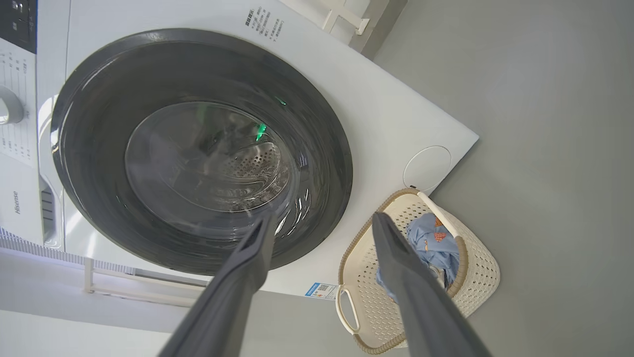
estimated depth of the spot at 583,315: 29.3 centimetres
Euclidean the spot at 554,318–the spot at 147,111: 63.9 centimetres
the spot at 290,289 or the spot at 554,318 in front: the spot at 554,318
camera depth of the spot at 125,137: 37.4 centimetres
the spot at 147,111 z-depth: 35.7 centimetres
